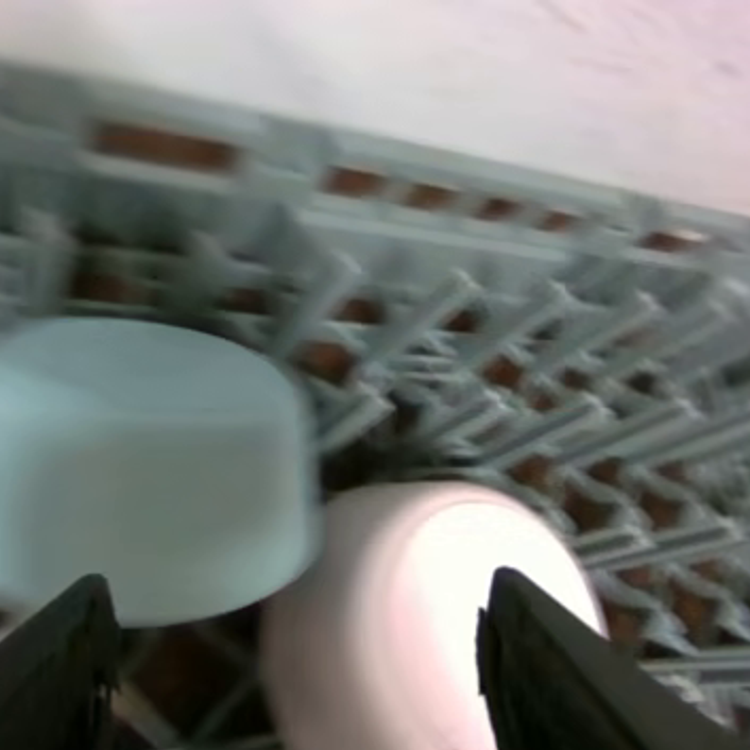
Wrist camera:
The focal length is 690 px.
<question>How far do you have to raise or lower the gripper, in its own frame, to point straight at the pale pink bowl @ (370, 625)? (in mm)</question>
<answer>Down by 77 millimeters</answer>
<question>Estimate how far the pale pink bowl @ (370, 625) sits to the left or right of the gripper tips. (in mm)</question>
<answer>Right by 24 millimeters</answer>
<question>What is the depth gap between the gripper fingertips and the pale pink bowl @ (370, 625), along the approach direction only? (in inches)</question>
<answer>Approximately 3.2 inches</answer>
